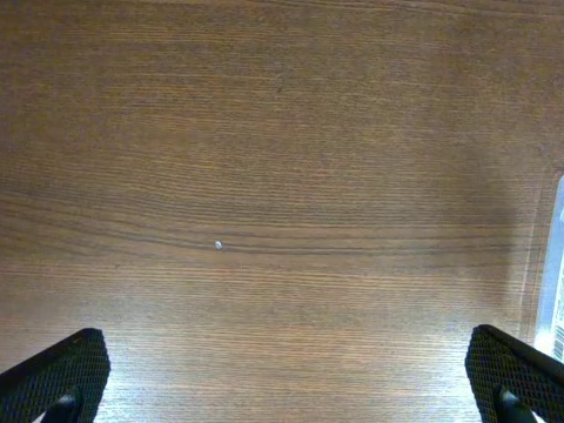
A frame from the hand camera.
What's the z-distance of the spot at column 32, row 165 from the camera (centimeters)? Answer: approximately 26.7cm
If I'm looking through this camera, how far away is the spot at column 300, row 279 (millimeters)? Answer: approximately 277mm
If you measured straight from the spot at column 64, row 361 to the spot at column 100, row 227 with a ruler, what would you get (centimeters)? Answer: approximately 21.4cm
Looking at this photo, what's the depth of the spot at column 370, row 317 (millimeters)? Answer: approximately 281mm
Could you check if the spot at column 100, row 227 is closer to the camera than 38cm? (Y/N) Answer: Y
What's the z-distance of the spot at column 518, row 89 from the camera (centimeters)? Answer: approximately 25.4cm
